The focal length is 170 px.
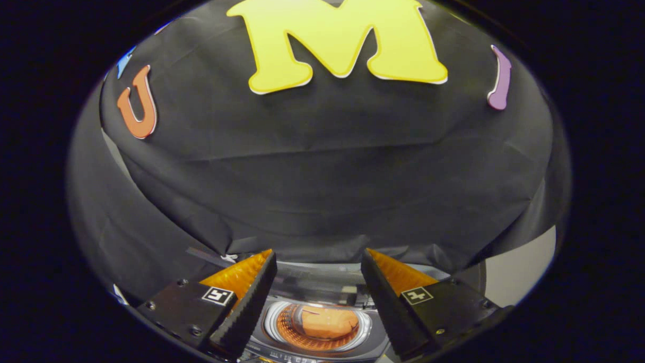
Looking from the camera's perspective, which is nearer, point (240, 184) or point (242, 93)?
point (242, 93)

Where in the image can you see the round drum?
[287, 332]

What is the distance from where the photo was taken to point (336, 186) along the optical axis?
1.539 feet

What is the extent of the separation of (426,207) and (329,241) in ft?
1.384

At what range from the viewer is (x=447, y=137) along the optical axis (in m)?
0.314

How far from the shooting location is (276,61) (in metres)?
0.226

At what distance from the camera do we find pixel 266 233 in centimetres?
72.4

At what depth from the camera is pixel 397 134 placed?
0.334m

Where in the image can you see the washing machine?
(316, 349)

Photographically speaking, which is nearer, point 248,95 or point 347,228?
point 248,95

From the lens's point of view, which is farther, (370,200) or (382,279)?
(370,200)

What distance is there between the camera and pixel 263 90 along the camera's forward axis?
10.88 inches

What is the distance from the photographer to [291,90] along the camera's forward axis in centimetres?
28.2

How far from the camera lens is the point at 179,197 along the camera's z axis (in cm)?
64.7

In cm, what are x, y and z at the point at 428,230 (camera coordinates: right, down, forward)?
(43.6, 22.7, 57.2)

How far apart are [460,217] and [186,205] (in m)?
1.299

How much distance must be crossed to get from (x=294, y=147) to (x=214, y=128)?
229 millimetres

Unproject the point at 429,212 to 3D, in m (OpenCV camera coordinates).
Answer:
(0.376, 0.120, 0.506)

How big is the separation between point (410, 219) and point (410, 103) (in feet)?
1.479

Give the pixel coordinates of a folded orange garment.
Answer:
(330, 321)
